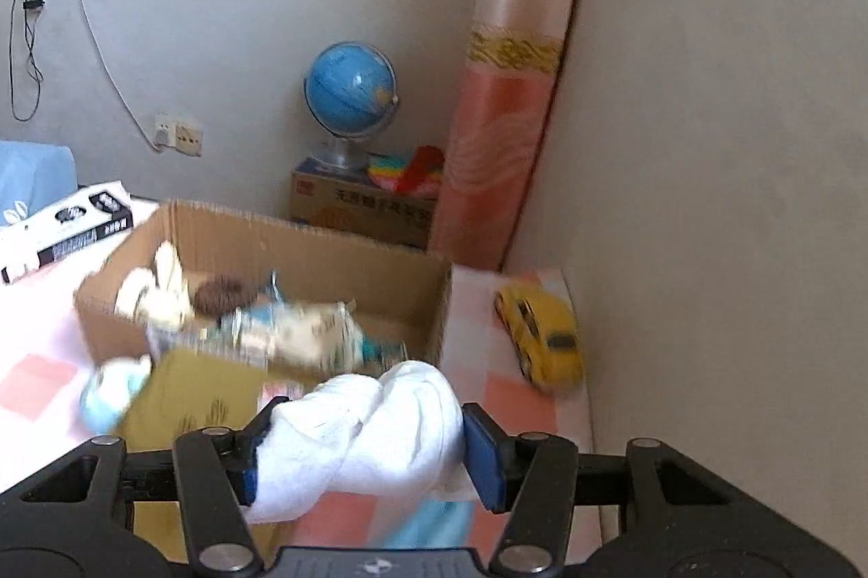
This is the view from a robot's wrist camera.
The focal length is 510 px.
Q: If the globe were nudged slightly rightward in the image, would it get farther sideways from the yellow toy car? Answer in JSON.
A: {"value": "no"}
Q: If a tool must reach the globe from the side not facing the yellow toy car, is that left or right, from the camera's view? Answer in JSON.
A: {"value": "left"}
